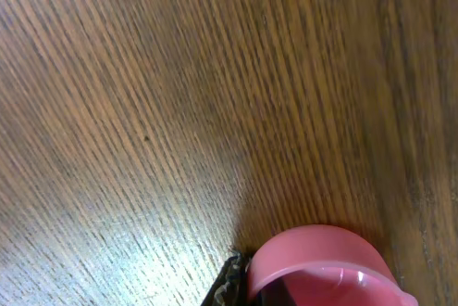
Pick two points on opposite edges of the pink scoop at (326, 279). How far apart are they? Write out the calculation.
Real size ≈ 4.1 cm
Edge pixels: (249, 279), (393, 279)
Size in pixels = 393 - 249 = 144 px
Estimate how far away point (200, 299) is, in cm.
10.8
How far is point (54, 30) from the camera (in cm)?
7.3
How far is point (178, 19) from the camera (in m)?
0.072
